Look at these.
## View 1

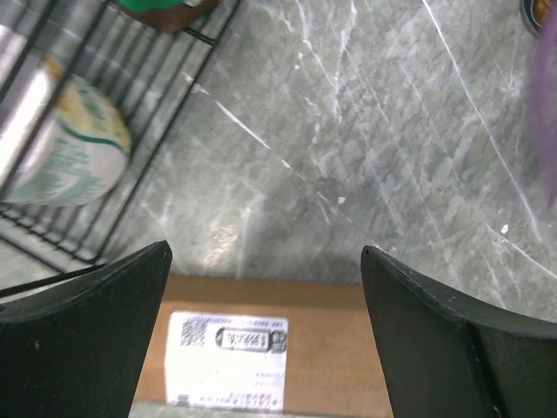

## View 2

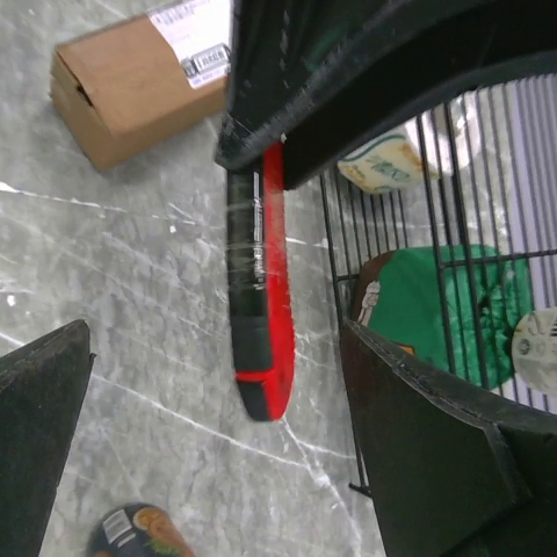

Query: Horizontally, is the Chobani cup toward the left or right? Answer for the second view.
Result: right
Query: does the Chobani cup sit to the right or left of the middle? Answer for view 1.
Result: left
